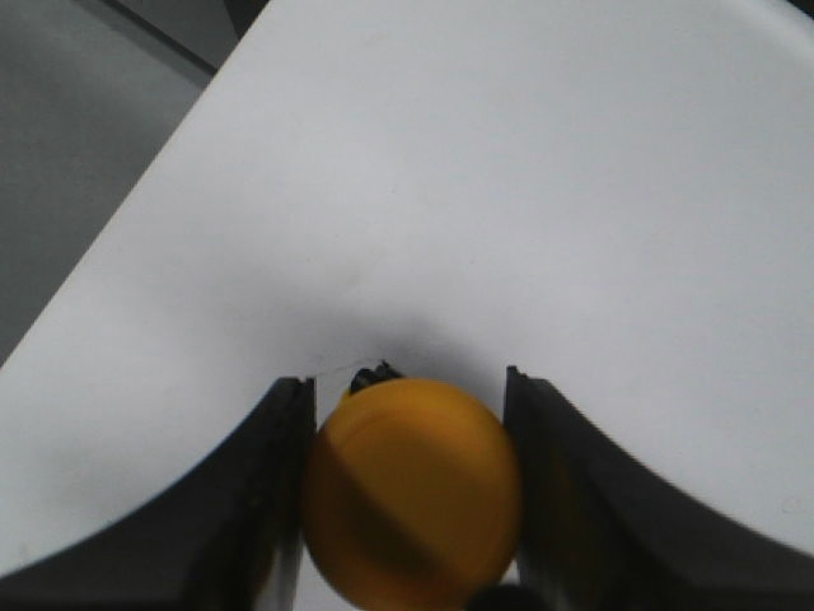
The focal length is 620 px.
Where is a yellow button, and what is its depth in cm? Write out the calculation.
Pixel: (411, 486)
Endpoints: (303, 494), (519, 494)
Size in the image = 519 - 303 = 216 px
Real size ≈ 3.7 cm
Depth = focal length × real size / size in the image = 620 × 3.7 / 216 = 10.6 cm
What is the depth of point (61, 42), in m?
0.940
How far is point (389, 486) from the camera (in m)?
0.107
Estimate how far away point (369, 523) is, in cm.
10.5
